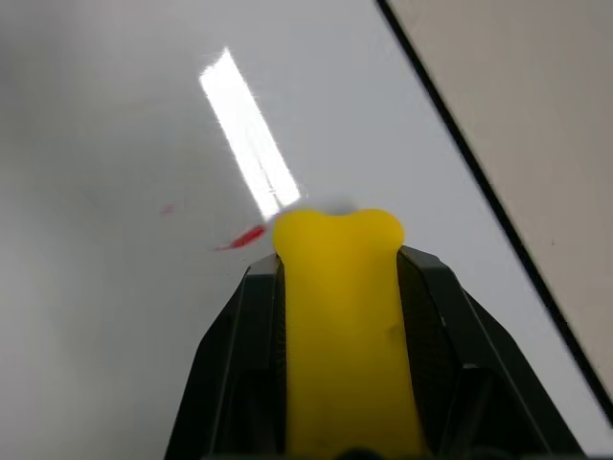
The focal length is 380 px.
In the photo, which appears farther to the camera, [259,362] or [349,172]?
[349,172]

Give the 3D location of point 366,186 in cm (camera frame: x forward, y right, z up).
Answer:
(11.5, 2.0, 1.3)

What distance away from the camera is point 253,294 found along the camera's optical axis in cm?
7.4

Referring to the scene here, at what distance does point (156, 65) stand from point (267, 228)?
60mm

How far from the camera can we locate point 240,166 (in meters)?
0.113

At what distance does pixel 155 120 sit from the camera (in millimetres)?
112

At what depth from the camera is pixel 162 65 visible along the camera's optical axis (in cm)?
11.5

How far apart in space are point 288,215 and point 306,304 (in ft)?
0.071

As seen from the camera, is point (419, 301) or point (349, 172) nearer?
point (419, 301)

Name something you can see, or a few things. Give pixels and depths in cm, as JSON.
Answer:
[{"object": "yellow eraser", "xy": [340, 317], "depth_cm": 8.3}, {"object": "drawings", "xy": [244, 237], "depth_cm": 11.0}]

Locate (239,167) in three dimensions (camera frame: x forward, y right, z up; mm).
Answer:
(113, -18, 19)

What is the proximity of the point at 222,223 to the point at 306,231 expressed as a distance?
3.1 centimetres

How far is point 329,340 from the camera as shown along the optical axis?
3.16 inches

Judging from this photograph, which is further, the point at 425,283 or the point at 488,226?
the point at 488,226

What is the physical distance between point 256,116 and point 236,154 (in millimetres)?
14

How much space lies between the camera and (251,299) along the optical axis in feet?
0.238

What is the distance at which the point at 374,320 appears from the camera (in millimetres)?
83

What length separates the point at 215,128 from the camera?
0.373 feet
